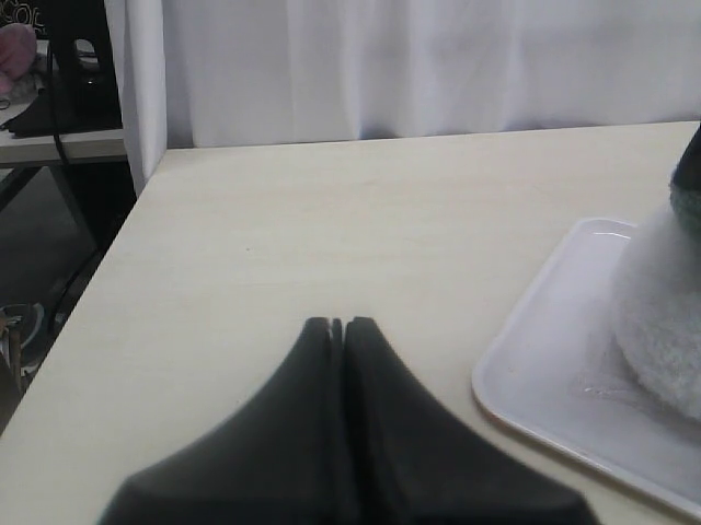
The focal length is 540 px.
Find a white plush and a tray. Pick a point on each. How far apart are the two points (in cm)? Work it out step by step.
White plush: at (655, 287), depth ≈ 29.4 cm
Tray: at (555, 377), depth ≈ 34.2 cm
Gap across the image ≈ 7.1 cm
Depth gap = 34.2 - 29.4 = 4.8 cm
Straight-line distance = √(gap across the image² + depth gap²) = √(7.1² + 4.8²) = 8.6 cm
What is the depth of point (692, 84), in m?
0.65
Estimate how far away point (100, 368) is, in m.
0.38
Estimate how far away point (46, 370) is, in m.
0.38
